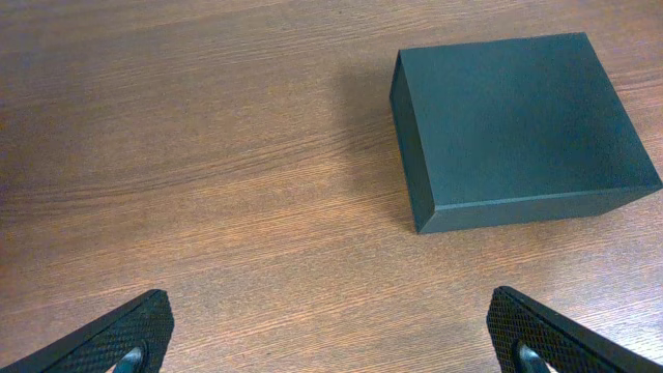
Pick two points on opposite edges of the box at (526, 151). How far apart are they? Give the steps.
Real span ≈ 19.0 cm
Edges: (514, 39), (534, 219)
Span in pixels = √((534 - 514)² + (219 - 39)²) = 181 px
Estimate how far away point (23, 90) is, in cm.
45.4
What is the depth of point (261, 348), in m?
0.33
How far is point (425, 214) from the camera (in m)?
0.32
